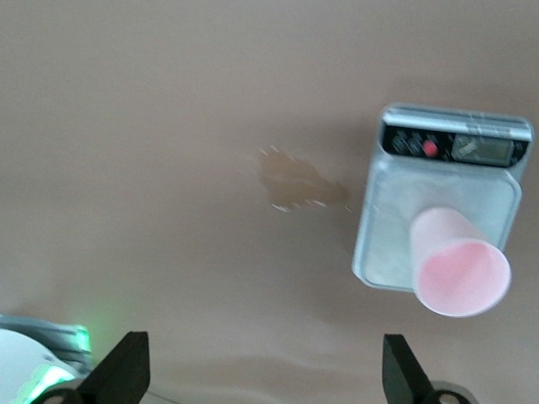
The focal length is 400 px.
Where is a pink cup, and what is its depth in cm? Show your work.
Position in the image: (465, 290)
Opposite edges: (457, 211), (465, 316)
Size in pixels = sqrt((465 - 457)^2 + (316 - 211)^2) = 105 px
Real size ≈ 9.7 cm
Distance = focal length * real size / size in pixels = 400 * 9.7 / 105 = 37.0 cm
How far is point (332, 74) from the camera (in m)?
0.39
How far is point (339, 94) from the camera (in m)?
0.39
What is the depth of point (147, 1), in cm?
37.3
